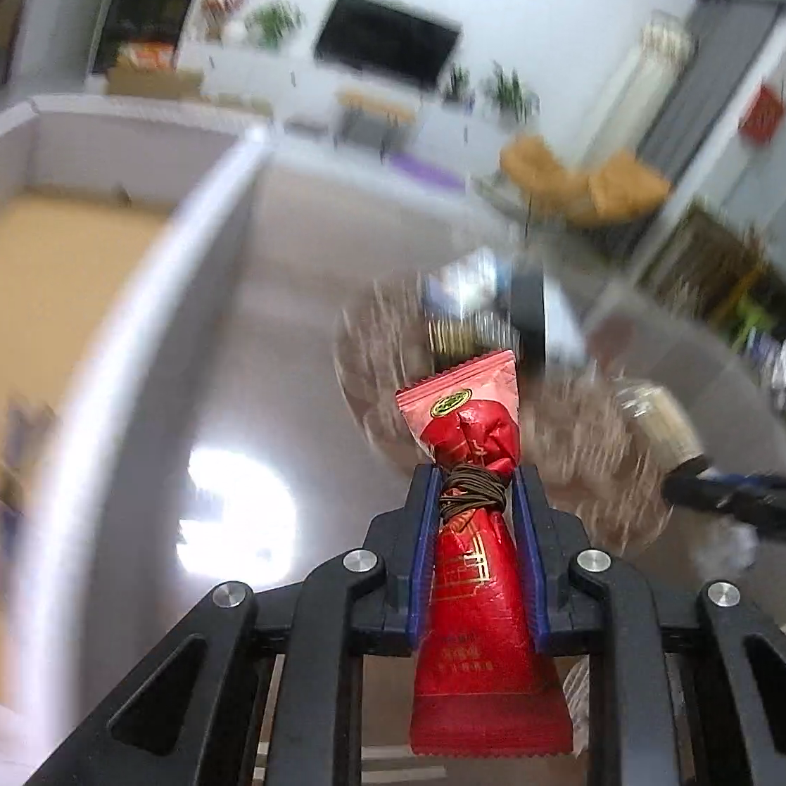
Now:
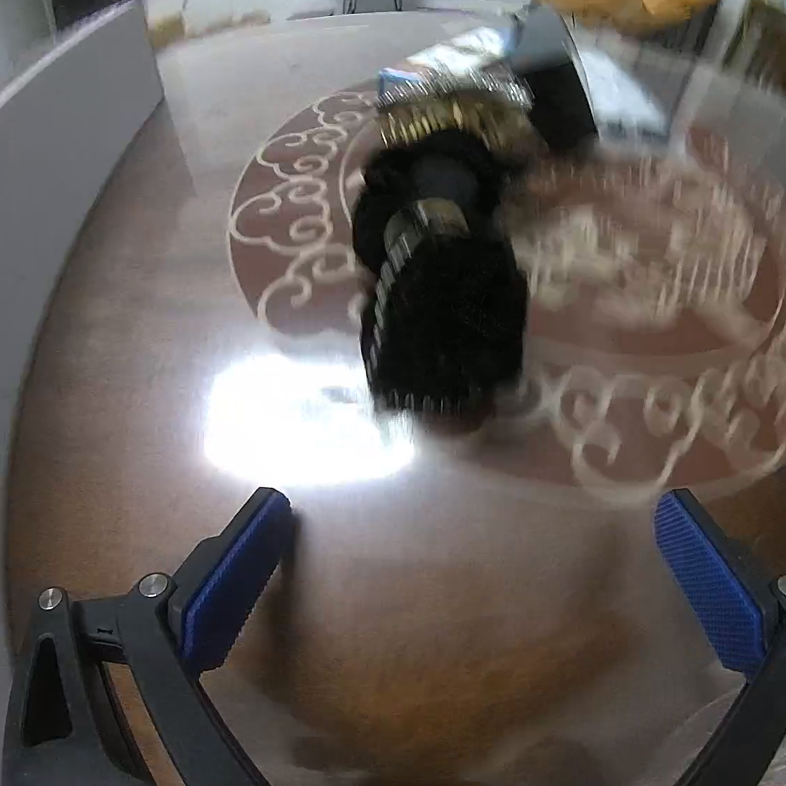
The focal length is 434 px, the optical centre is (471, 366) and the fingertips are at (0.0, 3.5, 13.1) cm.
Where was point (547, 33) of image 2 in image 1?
[539, 295]
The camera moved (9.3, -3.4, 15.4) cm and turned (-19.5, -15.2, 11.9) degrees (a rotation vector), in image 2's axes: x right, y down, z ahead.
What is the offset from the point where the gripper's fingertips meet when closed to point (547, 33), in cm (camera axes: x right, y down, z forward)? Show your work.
Same point in image 1: (539, 295)
Lens distortion: too large to triangulate
Estimated depth: about 20.4 cm
Right of the camera: about 4.7 cm
Down from the camera: about -20.4 cm
Offset = (right, down, depth) - fingertips = (4.7, -20.4, 20.4) - (0.0, 3.5, 13.1) = (4.7, -23.9, 7.3) cm
Would closing now pinch that exact spot? no
